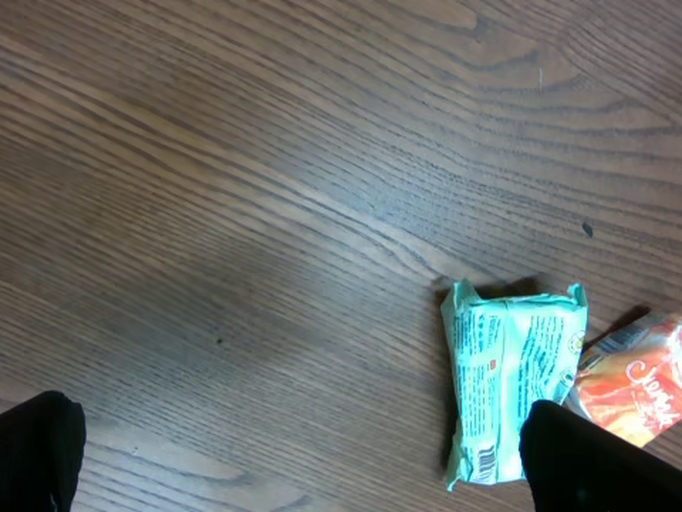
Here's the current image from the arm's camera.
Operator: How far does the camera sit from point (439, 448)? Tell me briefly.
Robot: The estimated depth of point (439, 448) from the camera is 11.0 inches.
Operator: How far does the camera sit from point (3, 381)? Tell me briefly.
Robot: The estimated depth of point (3, 381) from the camera is 9.1 inches.
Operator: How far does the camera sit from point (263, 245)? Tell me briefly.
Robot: The estimated depth of point (263, 245) from the camera is 9.8 inches.
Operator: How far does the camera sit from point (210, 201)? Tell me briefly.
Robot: The estimated depth of point (210, 201) from the camera is 9.5 inches.
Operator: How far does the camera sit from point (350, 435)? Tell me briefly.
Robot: The estimated depth of point (350, 435) from the camera is 10.6 inches.
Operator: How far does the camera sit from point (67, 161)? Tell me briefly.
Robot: The estimated depth of point (67, 161) from the camera is 8.9 inches.
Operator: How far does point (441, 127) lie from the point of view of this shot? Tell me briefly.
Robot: The distance from the camera to point (441, 127) is 10.2 inches.
